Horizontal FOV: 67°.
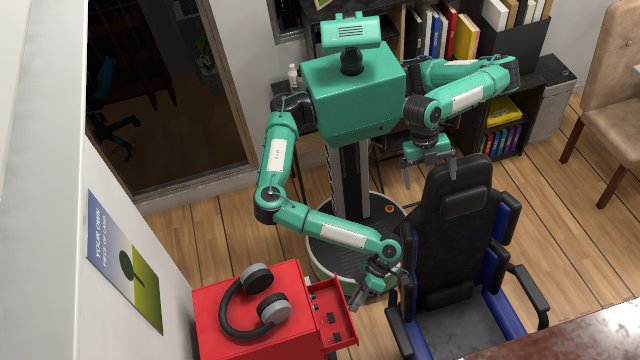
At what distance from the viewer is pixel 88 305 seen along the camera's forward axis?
0.762 m

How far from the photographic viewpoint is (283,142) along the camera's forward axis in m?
1.548

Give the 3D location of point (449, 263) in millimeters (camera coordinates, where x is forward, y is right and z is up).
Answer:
(1846, 491, -316)

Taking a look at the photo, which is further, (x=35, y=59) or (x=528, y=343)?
(x=528, y=343)

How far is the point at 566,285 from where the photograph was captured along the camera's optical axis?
2.583 metres

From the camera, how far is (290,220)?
4.553 feet

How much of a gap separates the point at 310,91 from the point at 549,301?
1.786 m

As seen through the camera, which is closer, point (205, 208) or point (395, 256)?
point (395, 256)

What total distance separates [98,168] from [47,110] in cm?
64.5

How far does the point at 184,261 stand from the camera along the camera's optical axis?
2.904 metres

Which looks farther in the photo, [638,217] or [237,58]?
[638,217]

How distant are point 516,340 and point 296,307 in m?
0.868

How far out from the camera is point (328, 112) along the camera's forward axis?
165.1 centimetres

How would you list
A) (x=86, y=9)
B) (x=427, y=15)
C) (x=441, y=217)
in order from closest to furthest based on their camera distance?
(x=86, y=9) → (x=441, y=217) → (x=427, y=15)

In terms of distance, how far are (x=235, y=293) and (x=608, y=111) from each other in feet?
7.763

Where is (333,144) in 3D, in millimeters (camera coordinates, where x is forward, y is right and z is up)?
(1802, 50, 131)

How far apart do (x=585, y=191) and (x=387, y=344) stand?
1.536 meters

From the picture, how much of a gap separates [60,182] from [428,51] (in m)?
2.399

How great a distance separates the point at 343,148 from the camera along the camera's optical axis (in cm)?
214.0

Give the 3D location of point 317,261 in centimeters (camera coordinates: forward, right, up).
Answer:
(251.3, -1.3, -42.1)

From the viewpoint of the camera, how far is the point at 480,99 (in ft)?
4.118

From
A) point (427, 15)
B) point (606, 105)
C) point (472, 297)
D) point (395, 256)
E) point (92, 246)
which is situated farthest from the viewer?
point (606, 105)

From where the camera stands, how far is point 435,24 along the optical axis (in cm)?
240.1
